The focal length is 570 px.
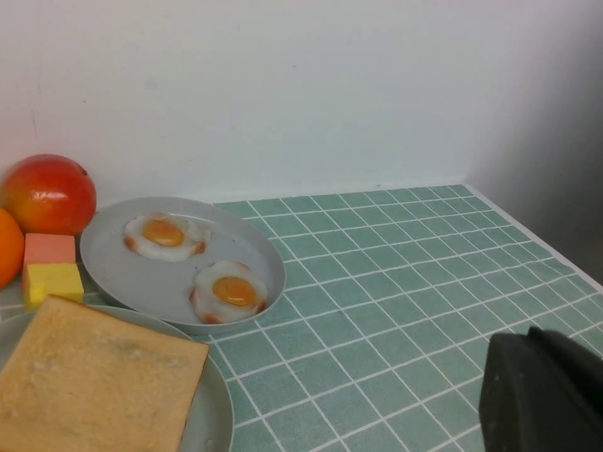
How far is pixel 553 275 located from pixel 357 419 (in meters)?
0.439

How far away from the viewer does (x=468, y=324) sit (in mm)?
601

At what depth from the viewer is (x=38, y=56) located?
44.4 cm

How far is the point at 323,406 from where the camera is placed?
454 millimetres

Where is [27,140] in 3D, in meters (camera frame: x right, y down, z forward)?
(-0.229, -0.071, 0.480)

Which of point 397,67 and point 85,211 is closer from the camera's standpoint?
point 85,211

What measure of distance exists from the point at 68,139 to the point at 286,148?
0.782 feet

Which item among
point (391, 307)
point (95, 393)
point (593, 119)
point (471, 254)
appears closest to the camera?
point (95, 393)

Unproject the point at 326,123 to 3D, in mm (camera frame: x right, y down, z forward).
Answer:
(30, -119, 660)

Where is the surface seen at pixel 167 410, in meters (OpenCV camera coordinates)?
(-0.084, 0.115, 0.354)

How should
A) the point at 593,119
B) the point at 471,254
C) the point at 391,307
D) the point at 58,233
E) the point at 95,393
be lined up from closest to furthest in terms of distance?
the point at 95,393 → the point at 58,233 → the point at 391,307 → the point at 471,254 → the point at 593,119

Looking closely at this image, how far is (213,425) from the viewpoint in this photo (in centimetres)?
39.5

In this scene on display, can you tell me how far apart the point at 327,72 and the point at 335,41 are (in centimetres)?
3.5

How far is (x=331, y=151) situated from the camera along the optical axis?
69.2 cm

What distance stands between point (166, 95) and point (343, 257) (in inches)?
10.06

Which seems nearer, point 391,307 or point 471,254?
point 391,307

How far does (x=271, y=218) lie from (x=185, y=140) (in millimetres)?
142

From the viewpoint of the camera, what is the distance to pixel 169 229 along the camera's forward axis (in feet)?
1.764

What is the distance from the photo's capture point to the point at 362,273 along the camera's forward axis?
0.619 meters

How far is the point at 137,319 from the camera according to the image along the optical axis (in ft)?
1.399

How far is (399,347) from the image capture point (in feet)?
1.764

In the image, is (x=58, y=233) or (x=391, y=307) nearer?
(x=58, y=233)

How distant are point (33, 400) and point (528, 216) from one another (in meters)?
0.989
